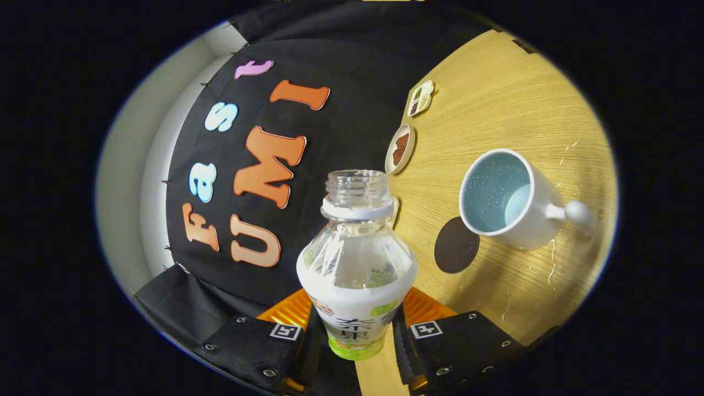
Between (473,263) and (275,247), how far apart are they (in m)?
0.789

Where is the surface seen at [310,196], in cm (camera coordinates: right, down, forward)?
(-19.7, -4.2, 74.1)

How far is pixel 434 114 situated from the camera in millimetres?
419

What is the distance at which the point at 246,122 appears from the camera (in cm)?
67.1

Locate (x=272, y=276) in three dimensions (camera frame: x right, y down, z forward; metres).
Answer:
(-0.429, 0.417, 0.776)

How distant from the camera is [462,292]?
184 millimetres

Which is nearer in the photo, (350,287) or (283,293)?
(350,287)

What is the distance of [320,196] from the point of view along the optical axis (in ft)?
2.441

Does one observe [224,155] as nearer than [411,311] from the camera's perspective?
No

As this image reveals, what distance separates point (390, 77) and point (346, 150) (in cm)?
53.4

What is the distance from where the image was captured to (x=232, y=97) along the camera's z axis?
0.639m

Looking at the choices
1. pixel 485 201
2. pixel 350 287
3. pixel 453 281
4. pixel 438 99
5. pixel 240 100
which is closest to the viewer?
pixel 350 287

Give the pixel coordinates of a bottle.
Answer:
[356,275]

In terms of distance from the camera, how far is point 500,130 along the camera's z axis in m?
0.188

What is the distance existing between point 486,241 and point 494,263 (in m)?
0.036

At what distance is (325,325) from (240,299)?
101.1 cm

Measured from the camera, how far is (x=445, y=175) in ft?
1.046

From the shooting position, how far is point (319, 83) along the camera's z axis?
0.672 m
